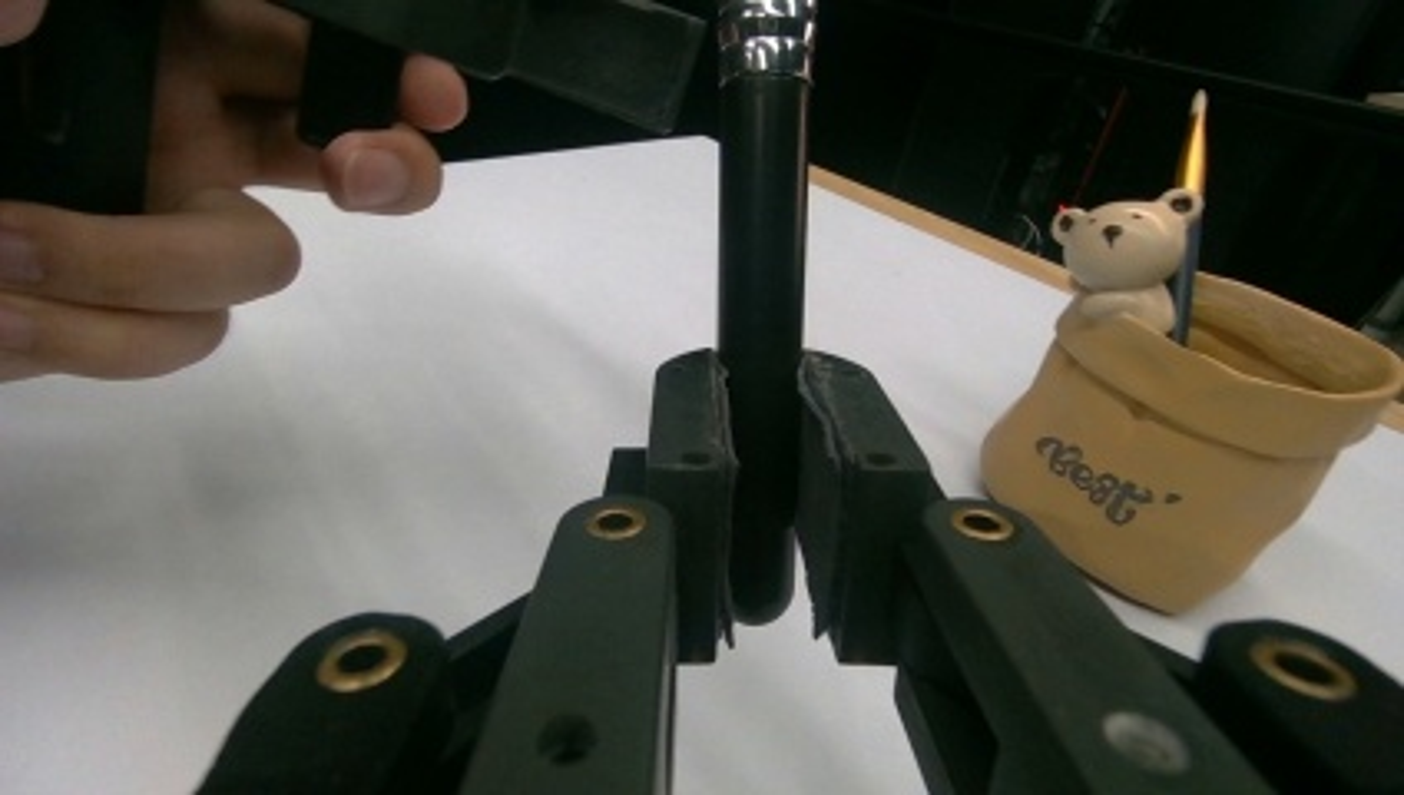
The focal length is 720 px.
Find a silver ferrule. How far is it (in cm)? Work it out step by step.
Pixel: (753, 41)
Endpoints: (720, 43), (812, 43)
Span in pixels = 812 - 720 = 92 px
True span: about 1.0 cm
Distance from the camera = focal length * true span / span in pixels = 720 * 1.0 / 92 = 7.8 cm
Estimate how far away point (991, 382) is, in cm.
31.1
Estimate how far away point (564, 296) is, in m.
0.332
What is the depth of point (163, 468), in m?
0.210
